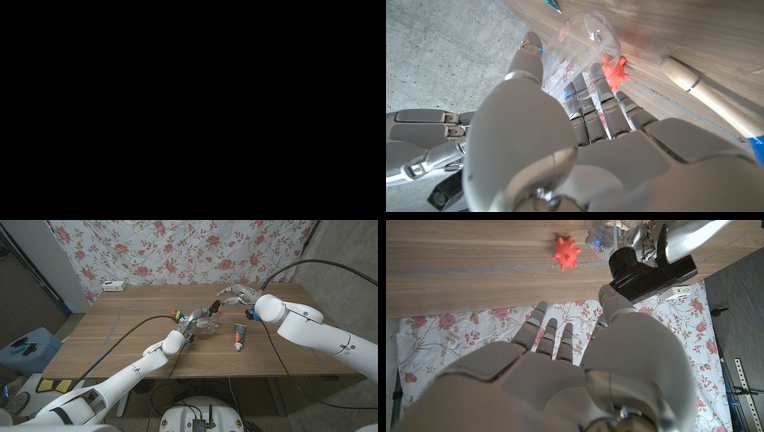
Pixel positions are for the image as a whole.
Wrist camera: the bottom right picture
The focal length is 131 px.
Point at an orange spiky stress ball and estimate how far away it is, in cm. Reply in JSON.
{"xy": [565, 252], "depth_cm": 29.0}
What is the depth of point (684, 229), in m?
0.162
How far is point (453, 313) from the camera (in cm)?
54.9
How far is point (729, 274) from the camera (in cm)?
146.5
